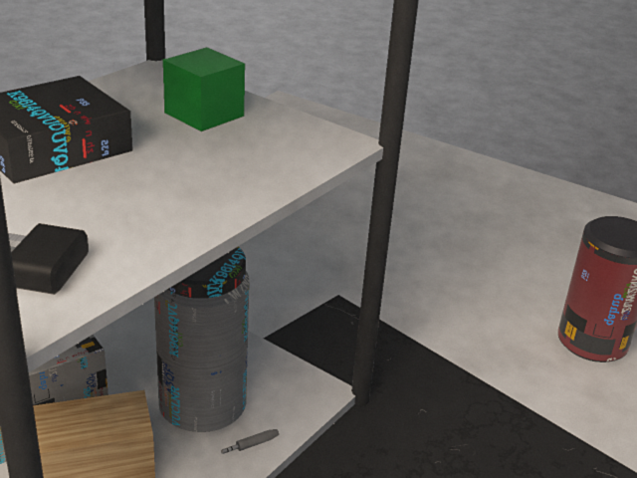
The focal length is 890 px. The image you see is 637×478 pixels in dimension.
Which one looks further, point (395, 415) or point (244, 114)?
point (395, 415)

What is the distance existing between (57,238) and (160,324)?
195 millimetres

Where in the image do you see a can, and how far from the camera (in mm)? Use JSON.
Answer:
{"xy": [602, 292], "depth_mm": 779}

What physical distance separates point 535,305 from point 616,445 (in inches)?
7.58

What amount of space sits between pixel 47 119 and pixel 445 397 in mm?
406

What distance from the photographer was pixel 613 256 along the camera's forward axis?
2.488 ft

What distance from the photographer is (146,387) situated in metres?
0.739

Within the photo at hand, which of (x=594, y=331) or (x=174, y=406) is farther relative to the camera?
(x=594, y=331)

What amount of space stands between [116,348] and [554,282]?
1.475 ft

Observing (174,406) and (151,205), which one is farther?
(174,406)

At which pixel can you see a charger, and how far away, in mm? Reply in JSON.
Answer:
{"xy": [47, 257], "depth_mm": 454}

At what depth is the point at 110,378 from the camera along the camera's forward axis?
0.746 m

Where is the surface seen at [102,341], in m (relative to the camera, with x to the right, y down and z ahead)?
(-0.191, 0.090, 0.787)

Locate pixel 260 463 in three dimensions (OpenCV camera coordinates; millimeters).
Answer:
(-44, 170, 676)

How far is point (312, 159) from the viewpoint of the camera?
0.601 m

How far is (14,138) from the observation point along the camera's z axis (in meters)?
0.535

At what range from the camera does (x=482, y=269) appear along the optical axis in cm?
94.0

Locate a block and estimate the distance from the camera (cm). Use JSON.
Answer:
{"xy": [97, 437], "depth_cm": 62.0}

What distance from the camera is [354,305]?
2.856ft

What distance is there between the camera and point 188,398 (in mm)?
674

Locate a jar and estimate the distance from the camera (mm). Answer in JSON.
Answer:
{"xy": [204, 346], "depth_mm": 647}
